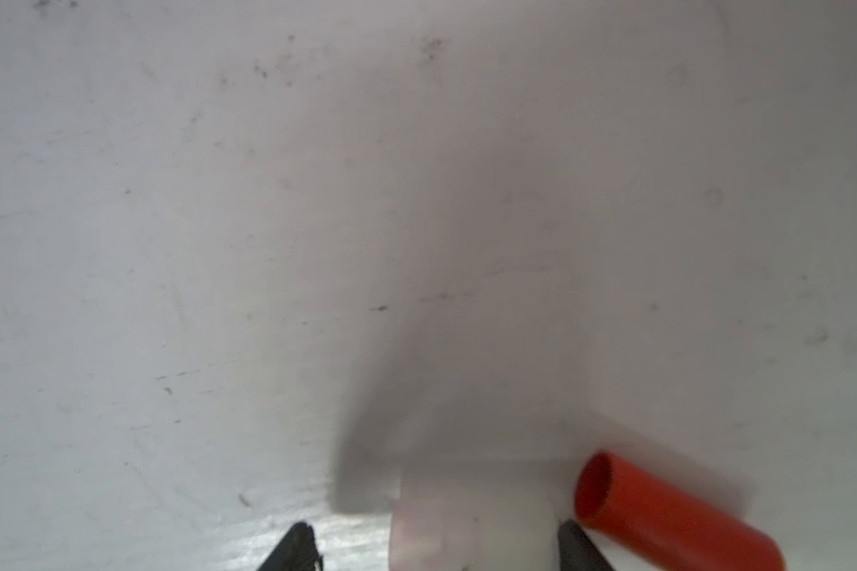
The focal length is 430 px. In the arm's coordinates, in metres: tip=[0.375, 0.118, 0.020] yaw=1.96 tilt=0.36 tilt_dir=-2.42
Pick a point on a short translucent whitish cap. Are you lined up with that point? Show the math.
Short translucent whitish cap: pixel (473, 528)
Where the gripper would land: (435, 517)
Offset right in the picture ≈ 0.009 m
Offset up in the picture ≈ -0.002 m
Picture right, in the arm's axes = (cos(yaw), sin(yaw)) = (cos(1.96), sin(1.96)) = (-0.379, 0.925)
Picture up, in the arm's axes = (-sin(yaw), cos(yaw)) = (-0.925, -0.379)
Move = offset right × picture right + offset up × picture up = 0.009 × (-0.379, 0.925) + (-0.002) × (-0.925, -0.379) = (-0.002, 0.009) m
Goal = tip + move = (0.375, 0.118) + (-0.002, 0.009) = (0.373, 0.127) m
Length of the move = √((-0.002)² + 0.009²) = 0.009 m
Lined up (within 0.02 m)? 0.009 < 0.02, so yes
